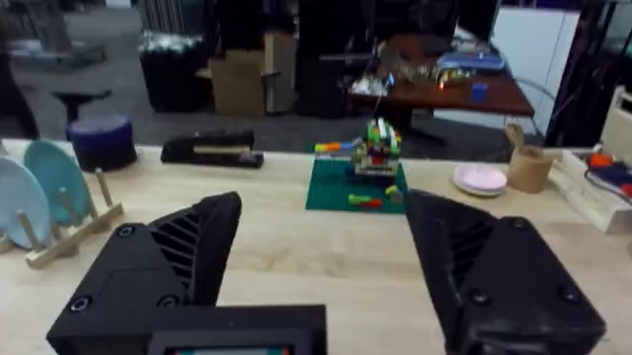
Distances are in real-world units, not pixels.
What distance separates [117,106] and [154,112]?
0.48 m

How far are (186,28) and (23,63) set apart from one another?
208.2 cm

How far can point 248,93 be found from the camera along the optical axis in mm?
3292

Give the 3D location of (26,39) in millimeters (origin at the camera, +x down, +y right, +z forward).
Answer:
(-1486, -3296, 4040)

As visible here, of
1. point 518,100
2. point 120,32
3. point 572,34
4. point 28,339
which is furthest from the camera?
point 120,32

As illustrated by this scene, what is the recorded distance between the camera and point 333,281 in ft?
1.35

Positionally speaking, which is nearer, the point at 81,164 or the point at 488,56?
the point at 81,164

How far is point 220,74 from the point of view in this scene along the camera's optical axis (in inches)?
127.87

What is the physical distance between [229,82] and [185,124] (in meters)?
0.55

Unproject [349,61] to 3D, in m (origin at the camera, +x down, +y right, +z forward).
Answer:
(-0.961, 0.248, 3.130)

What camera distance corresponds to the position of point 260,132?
9.932 feet

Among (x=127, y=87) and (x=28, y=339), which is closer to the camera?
(x=28, y=339)

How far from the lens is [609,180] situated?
0.54 metres

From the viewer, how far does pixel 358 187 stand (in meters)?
0.58

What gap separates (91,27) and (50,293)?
6.06 m

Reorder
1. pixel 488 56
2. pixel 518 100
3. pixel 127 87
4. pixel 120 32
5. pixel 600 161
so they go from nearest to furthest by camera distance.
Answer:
1. pixel 600 161
2. pixel 518 100
3. pixel 488 56
4. pixel 127 87
5. pixel 120 32

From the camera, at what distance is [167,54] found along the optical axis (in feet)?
10.53

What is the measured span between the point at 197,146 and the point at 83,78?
4.84 meters

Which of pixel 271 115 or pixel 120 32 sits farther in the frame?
pixel 120 32

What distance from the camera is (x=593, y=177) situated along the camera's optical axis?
1.793 feet

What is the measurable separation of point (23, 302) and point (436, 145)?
2.60m

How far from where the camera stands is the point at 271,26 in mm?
3650

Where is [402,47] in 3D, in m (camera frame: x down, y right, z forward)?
(-0.762, 0.500, 2.205)
